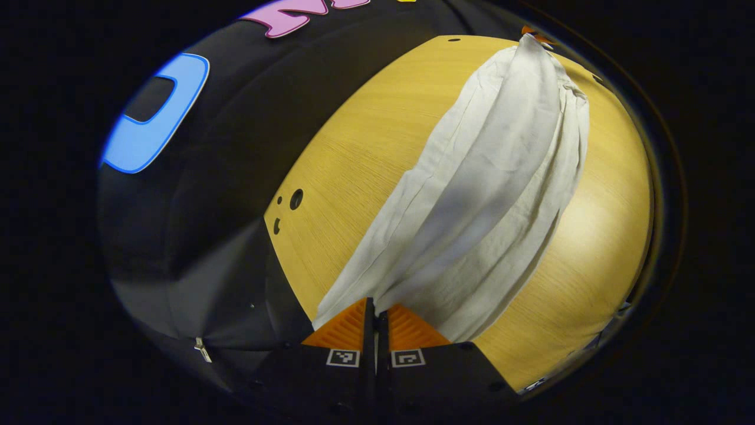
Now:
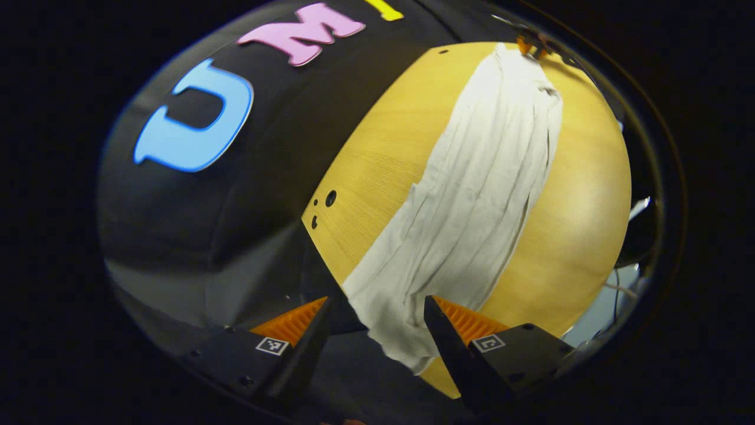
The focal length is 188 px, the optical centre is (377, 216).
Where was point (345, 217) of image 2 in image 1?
[311, 227]
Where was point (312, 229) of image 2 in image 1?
[274, 234]
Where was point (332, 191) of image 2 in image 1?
[299, 190]
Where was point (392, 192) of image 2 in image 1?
[360, 203]
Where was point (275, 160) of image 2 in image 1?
[236, 156]
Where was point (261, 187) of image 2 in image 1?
[221, 186]
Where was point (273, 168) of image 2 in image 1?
[235, 165]
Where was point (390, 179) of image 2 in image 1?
[359, 187]
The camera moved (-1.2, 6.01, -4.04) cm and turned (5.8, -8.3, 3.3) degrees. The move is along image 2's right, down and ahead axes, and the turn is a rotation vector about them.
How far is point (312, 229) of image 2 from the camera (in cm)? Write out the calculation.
Same point in image 1: (274, 234)
Lens distortion: too large to triangulate
Estimated depth ≈ 50.6 cm
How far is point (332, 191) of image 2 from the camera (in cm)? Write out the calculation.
Same point in image 1: (299, 190)
Lens distortion: small
Without the rotation = (299, 190) rotated by (-5.8, 8.3, -3.3) degrees = (329, 213)
Shift in y = 213 - 191 = 22 px
Pixels from centre = 213 - 216 = -3 px
Depth = (focal length * move down - pixels from centre * move ahead) / shift = (188 * 6.01 - (-3) * (-4.04)) / 22 = (1129.88 - 12.12) / 22 = 1117.76 / 22 = 50.8 cm
